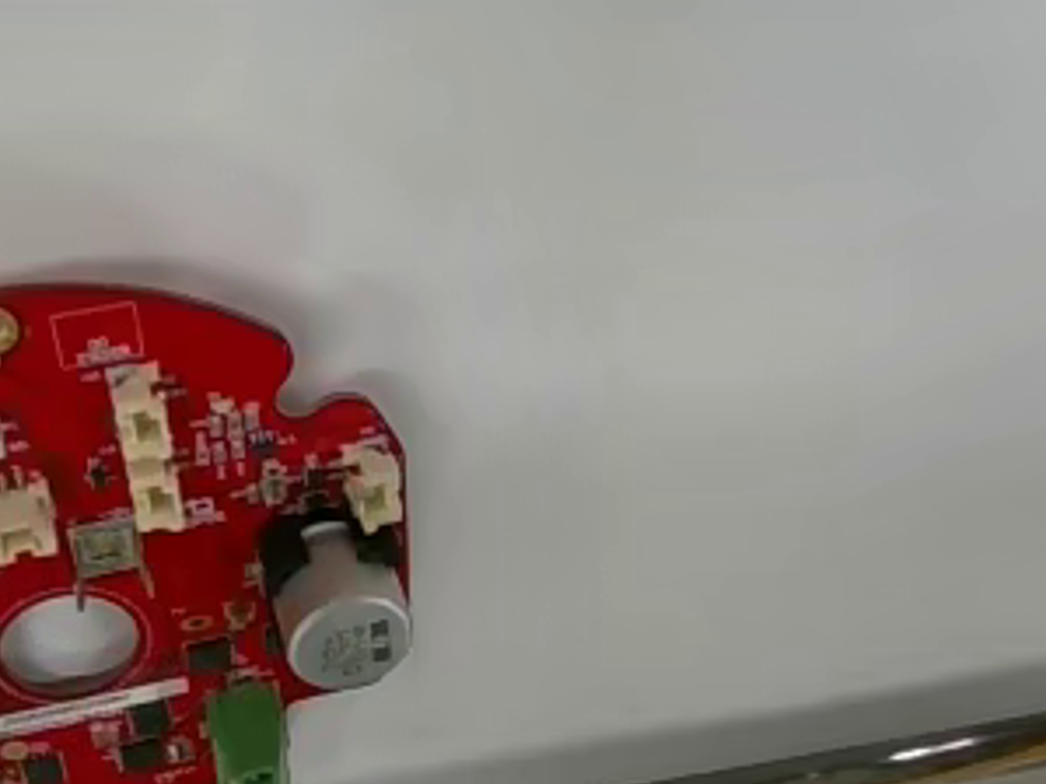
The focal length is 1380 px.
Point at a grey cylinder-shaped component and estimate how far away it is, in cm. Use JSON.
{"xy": [337, 614], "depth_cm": 16.3}
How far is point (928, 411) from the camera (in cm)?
20.0
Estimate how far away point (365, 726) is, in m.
0.204
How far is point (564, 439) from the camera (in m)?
0.189
